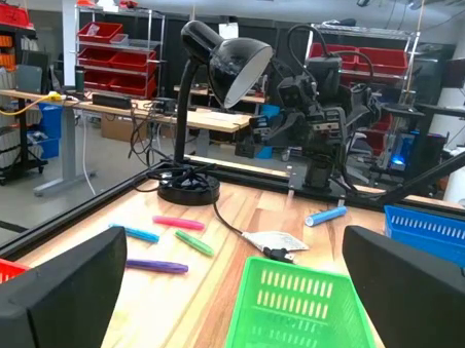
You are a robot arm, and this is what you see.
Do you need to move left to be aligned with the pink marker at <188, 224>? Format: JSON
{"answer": true}
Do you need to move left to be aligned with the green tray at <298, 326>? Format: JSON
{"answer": false}
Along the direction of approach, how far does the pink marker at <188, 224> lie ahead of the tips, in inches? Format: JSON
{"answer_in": 15.5}
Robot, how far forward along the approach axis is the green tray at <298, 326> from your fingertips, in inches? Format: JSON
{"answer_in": 7.2}
